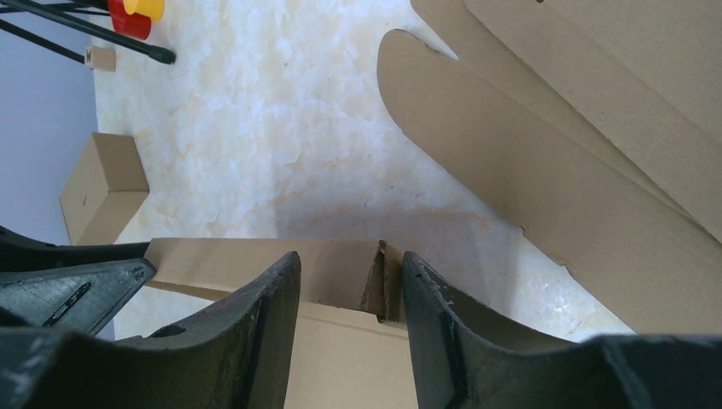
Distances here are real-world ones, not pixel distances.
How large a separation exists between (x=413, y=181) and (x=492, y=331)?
20.1 cm

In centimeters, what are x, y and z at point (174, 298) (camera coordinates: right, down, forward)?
(-25.0, 12.2, 48.8)

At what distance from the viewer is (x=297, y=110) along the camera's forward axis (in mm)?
333

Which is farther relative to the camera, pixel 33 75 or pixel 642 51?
pixel 33 75

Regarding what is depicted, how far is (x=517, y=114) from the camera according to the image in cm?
22.2

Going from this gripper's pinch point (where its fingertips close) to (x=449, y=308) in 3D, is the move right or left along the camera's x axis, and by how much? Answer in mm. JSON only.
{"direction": "right", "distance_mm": 25}

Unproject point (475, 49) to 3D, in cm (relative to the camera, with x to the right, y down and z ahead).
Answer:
(7.3, -10.0, 23.4)

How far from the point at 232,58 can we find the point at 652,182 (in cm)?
37.6

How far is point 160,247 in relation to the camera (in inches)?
9.74

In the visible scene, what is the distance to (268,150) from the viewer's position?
35.9 cm

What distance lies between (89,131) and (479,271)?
0.685m

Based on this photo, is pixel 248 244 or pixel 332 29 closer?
pixel 248 244

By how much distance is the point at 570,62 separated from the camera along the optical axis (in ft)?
0.641

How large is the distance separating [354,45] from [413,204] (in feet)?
0.445

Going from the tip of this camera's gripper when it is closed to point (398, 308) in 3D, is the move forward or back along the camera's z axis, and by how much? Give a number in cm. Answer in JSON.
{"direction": "forward", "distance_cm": 2.4}

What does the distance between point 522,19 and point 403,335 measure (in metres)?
0.225

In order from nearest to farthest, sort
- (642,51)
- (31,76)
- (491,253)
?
(642,51), (491,253), (31,76)

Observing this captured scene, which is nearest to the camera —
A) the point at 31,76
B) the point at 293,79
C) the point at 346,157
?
the point at 346,157

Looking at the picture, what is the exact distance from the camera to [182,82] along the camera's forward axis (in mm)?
443

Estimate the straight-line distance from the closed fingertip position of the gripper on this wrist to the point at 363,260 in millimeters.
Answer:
15

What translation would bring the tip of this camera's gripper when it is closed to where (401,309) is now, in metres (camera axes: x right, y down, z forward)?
(0.023, 0.028, 0.026)

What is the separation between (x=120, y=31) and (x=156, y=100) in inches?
3.73

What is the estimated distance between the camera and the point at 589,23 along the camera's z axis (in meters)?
0.191

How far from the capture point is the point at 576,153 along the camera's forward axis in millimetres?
205

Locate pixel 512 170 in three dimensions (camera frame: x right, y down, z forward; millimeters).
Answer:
(93, -22, 225)

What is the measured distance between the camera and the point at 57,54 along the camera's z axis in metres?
0.592

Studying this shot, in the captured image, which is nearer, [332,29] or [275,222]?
[332,29]
